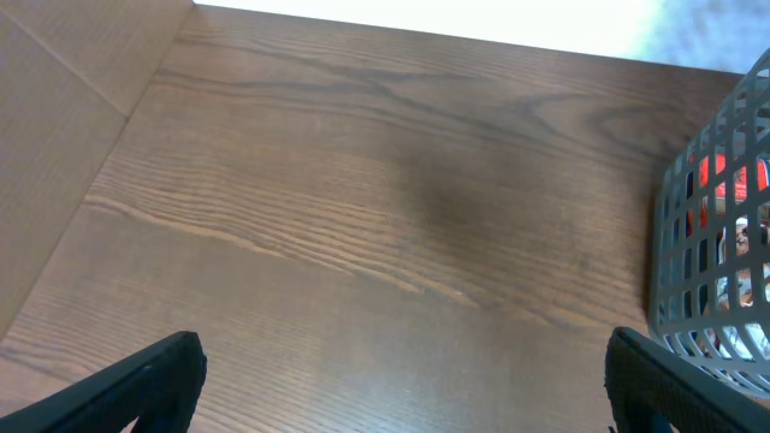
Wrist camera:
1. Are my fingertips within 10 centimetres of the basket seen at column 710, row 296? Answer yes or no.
No
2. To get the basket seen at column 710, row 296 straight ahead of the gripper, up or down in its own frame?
Down
